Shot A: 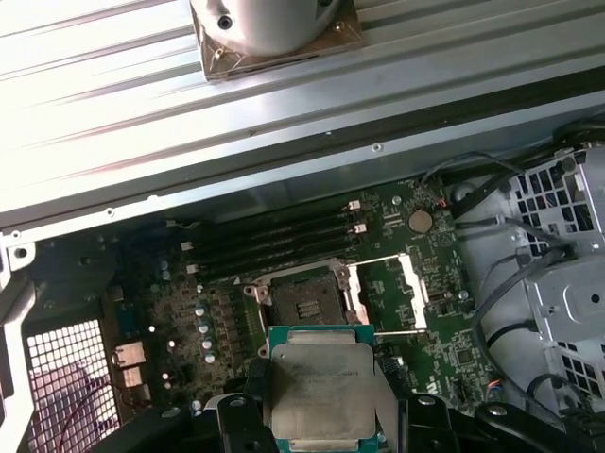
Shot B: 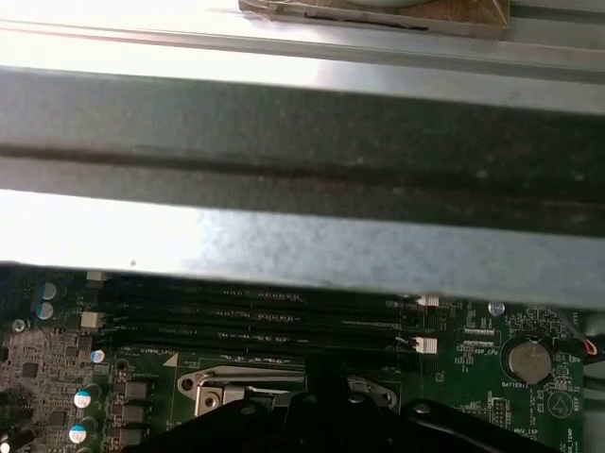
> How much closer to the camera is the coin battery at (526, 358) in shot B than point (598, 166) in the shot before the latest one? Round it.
8 cm
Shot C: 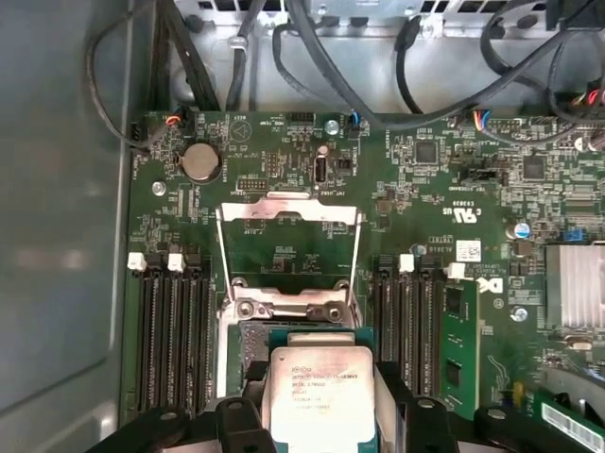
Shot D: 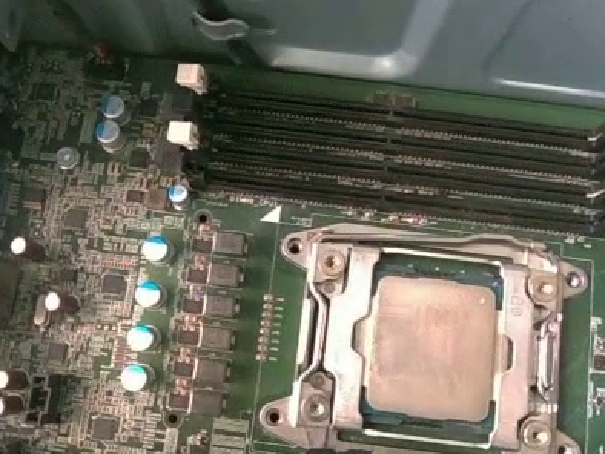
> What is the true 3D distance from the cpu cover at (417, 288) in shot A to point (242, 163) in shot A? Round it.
21 cm
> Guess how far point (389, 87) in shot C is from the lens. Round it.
22 cm
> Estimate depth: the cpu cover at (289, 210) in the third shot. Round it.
20 cm
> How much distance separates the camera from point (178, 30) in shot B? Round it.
22 cm
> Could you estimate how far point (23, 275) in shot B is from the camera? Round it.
18 cm
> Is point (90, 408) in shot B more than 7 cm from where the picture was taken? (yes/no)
yes
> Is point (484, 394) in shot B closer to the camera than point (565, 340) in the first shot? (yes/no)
yes
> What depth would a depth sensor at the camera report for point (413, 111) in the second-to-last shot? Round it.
21 cm
